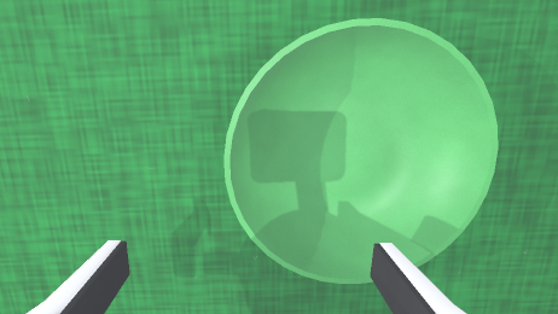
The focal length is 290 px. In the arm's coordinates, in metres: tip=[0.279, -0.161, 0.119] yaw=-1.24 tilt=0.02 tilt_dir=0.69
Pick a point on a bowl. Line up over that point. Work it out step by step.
Bowl: pixel (360, 149)
Spot straight below the gripper: (252, 185)
Gap right in the picture ≈ 0.065 m
Gap up in the picture ≈ 0.019 m
Picture right, in the arm's axes = (cos(yaw), sin(yaw)) = (cos(-1.24), sin(-1.24)) = (0.325, -0.946)
Picture up, in the arm's axes = (-sin(yaw), cos(yaw)) = (0.946, 0.325)
Move = gap right * picture right + gap up * picture up = 0.065 * (0.325, -0.946) + 0.019 * (0.946, 0.325) = (0.039, -0.055) m
New position = tip + move = (0.279, -0.161) + (0.039, -0.055) = (0.318, -0.216) m
Length of the move = sqrt(0.039^2 + (-0.055)^2) = 0.067 m
Lined up to begin with (within 0.02 m)? 0.067 >= 0.02, so no
